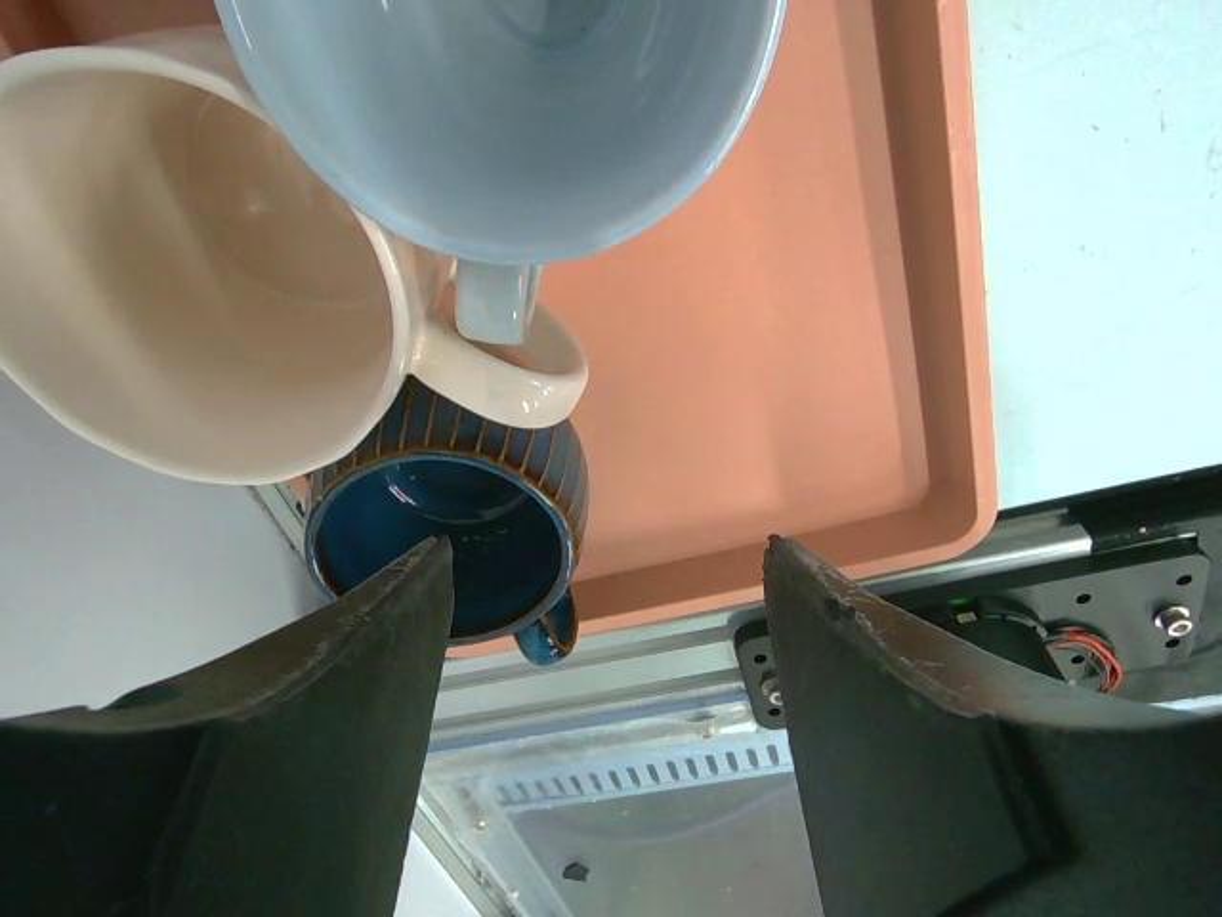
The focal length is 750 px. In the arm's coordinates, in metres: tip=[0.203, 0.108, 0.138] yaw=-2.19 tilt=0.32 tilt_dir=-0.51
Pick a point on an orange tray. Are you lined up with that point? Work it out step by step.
Orange tray: at (787, 344)
Going straight down, the gripper lands at: (624, 334)
Offset right in the image ~ 0.055 m
Offset up in the image ~ -0.004 m
Image right, in the arm's axes = (cos(yaw), sin(yaw)) = (cos(-2.19), sin(-2.19)) = (-0.580, -0.814)
Image up, in the arm's axes = (-sin(yaw), cos(yaw)) = (0.814, -0.580)
Move = offset right * image right + offset up * image up = 0.055 * (-0.580, -0.814) + (-0.004) * (0.814, -0.580) = (-0.035, -0.042) m
Target = tip + move = (0.203, 0.108) + (-0.035, -0.042) = (0.168, 0.066) m
Length of the move = sqrt((-0.035)**2 + (-0.042)**2) = 0.055 m
Lined up (within 0.02 m)? 0.055 >= 0.02, so no
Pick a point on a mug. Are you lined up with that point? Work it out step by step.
Mug: at (205, 314)
Going straight down, the gripper lands at: (624, 334)
Offset right in the image ~ -0.108 m
Offset up in the image ~ 0.025 m
Image right, in the arm's axes = (cos(yaw), sin(yaw)) = (cos(-2.19), sin(-2.19)) = (-0.580, -0.814)
Image up, in the arm's axes = (-sin(yaw), cos(yaw)) = (0.814, -0.580)
Move = offset right * image right + offset up * image up = -0.108 * (-0.580, -0.814) + 0.025 * (0.814, -0.580) = (0.083, 0.073) m
Target = tip + move = (0.203, 0.108) + (0.083, 0.073) = (0.286, 0.181) m
Length of the move = sqrt(0.083**2 + 0.073**2) = 0.111 m
Lined up (within 0.02 m)? 0.111 >= 0.02, so no
